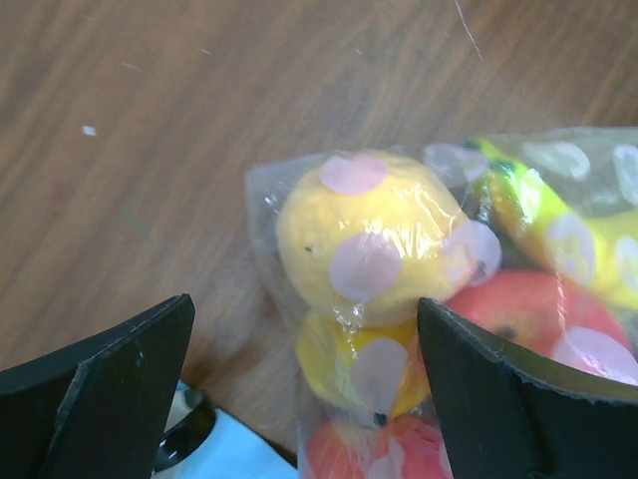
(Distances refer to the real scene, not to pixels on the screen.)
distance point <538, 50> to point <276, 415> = 28.2 cm.
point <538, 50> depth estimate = 23.8 cm.
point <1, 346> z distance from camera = 24.7 cm.
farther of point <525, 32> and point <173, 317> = Point <525, 32>.
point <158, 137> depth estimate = 24.2 cm.
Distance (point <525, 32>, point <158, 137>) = 23.7 cm.
